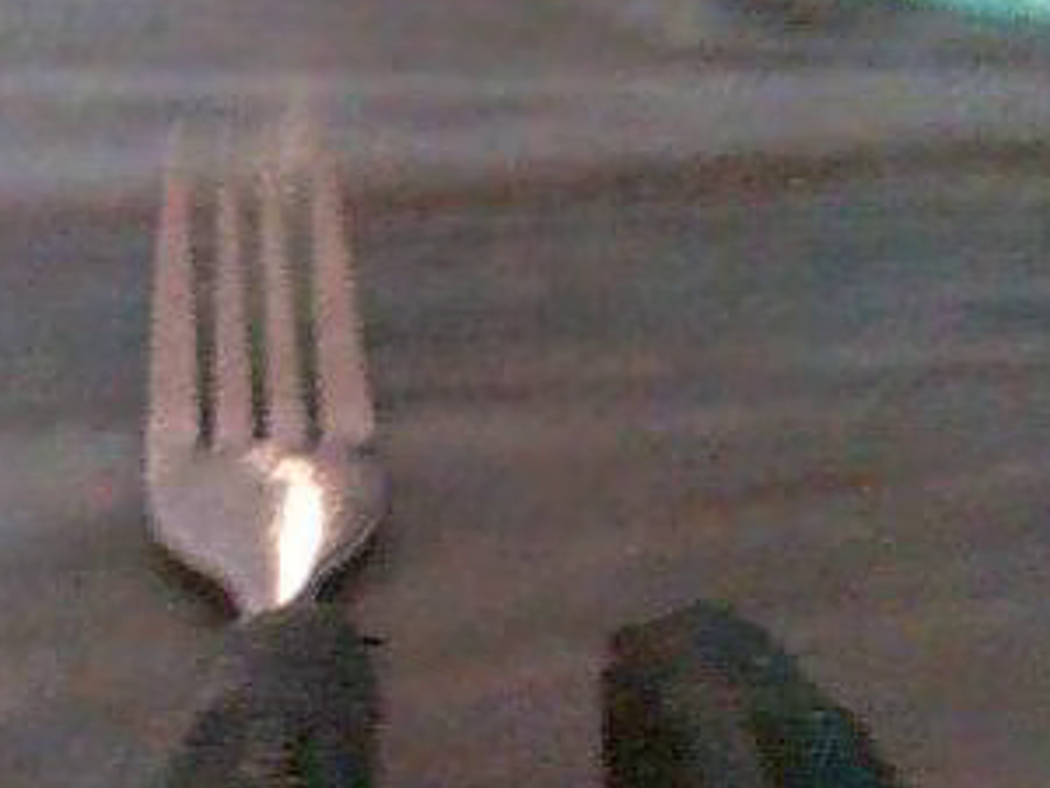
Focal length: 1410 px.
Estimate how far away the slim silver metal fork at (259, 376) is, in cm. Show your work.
Physical span ≈ 2.2 cm
Edges: (151, 387), (363, 367)
Apparent span = sqrt((363 - 151)^2 + (387 - 367)^2) = 213 px
Depth = focal length * physical span / apparent span = 1410 * 2.2 / 213 = 14.6 cm
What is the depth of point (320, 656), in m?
0.092
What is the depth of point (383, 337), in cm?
14.9
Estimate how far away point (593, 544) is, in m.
0.131
